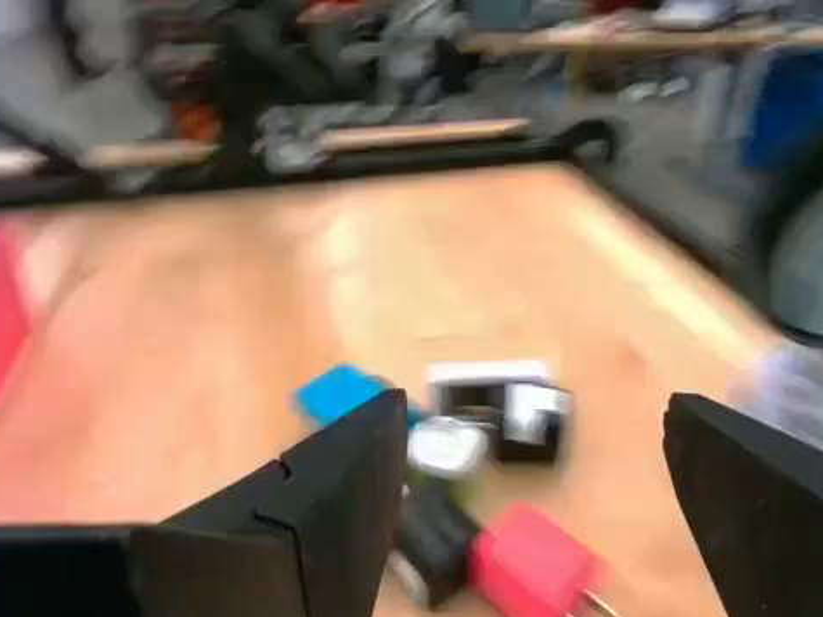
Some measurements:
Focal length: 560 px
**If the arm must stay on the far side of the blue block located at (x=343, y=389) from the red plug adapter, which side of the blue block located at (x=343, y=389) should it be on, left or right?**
left

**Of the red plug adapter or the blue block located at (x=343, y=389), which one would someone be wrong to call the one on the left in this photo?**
the red plug adapter

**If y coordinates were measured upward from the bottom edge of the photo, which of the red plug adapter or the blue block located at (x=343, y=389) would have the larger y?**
the blue block

